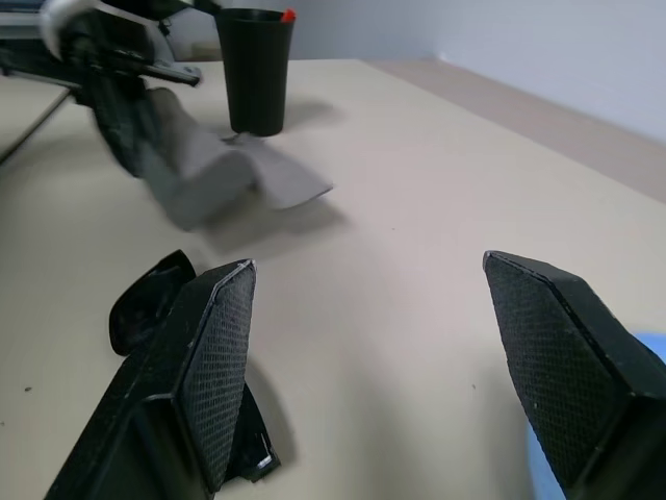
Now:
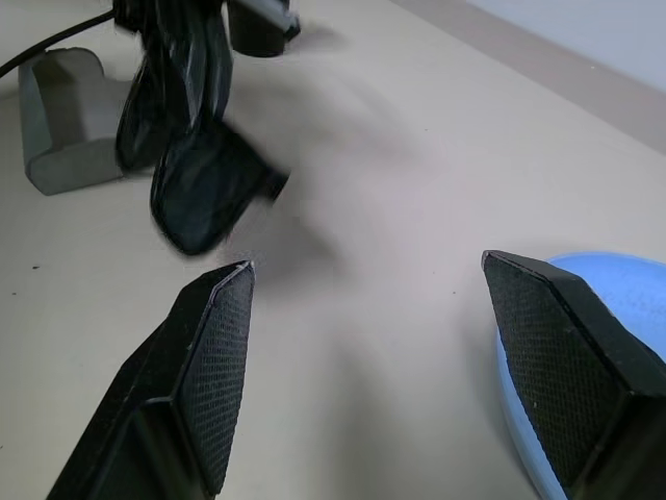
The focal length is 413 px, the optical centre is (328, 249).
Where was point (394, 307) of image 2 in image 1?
[430, 386]
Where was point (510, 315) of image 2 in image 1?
on the gripper
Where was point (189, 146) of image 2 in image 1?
moved
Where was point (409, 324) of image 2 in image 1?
[446, 402]
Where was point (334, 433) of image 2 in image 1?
out of view
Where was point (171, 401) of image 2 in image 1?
on the gripper
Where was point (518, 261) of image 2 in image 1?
on the gripper
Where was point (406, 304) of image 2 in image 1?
[441, 382]
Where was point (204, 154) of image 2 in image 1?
moved
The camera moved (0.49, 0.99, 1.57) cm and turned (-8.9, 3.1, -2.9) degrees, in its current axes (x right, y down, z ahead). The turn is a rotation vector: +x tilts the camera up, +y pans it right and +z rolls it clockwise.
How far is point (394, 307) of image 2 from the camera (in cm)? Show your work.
Match in image 1: (430, 386)
Lens distortion: small
With the camera's turn undone = (430, 386) rotated by (8.9, -3.1, 2.9) degrees = (398, 321)
Parallax in y = 321 - 307 = 14 px
Pixels from centre = 321 - 249 = 72 px
Depth = (focal length × move down - pixels from centre × move ahead) / parallax = (413 × 0.99 - 72 × 1.57) / 14 = (408.87 - 113.04) / 14 = 295.83 / 14 = 21.1 cm
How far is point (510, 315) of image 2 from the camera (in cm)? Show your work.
Match in image 1: it moves with the camera, so can't triangulate
Depth by eye ≈ 9.0 cm
